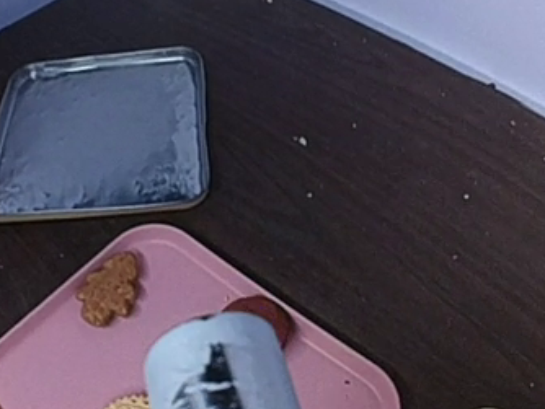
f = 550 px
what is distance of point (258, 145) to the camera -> 0.442 m.
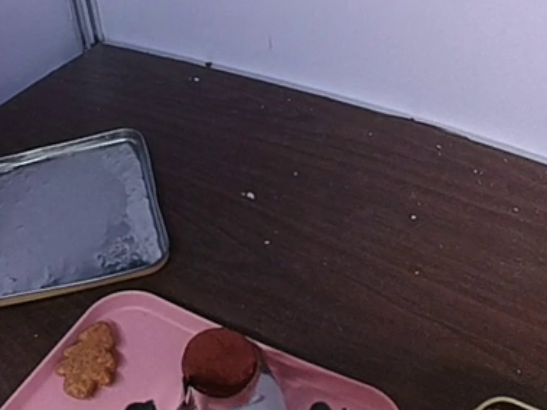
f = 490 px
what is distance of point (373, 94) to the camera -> 0.536 m.
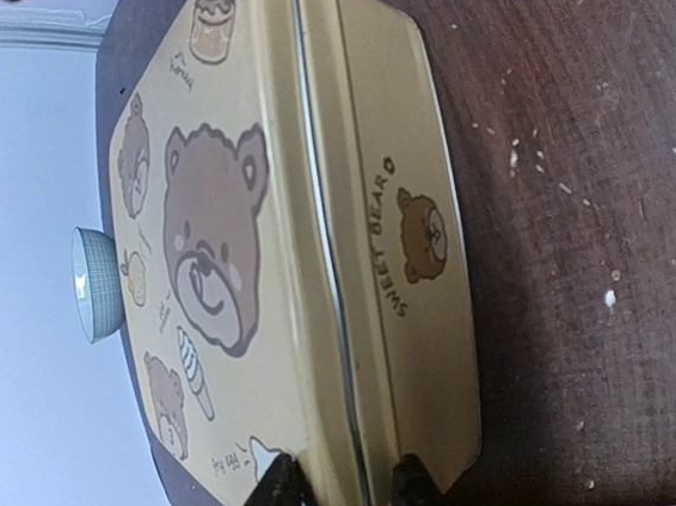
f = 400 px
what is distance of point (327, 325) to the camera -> 0.081 m.
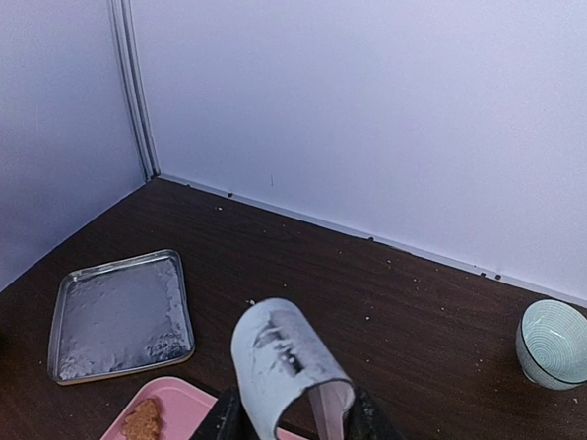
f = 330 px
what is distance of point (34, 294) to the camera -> 0.385 m.
